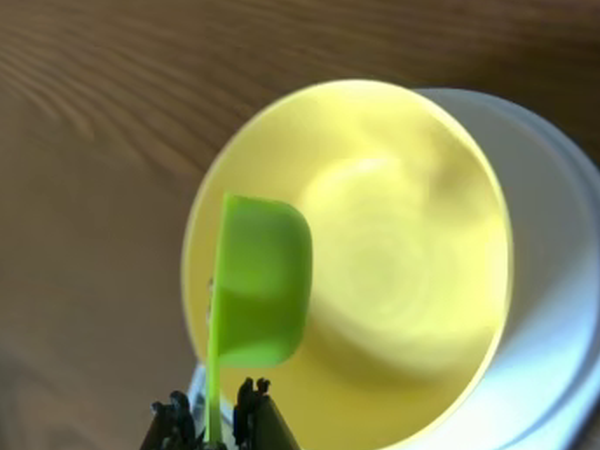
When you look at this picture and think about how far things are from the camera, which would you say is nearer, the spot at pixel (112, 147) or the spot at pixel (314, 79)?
the spot at pixel (314, 79)
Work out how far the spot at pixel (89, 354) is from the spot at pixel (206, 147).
~6.7 in
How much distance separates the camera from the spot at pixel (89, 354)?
~15.0 in
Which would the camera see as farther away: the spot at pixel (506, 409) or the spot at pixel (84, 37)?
the spot at pixel (84, 37)
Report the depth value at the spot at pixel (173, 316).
~13.3 in
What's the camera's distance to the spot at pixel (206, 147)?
~13.5 in
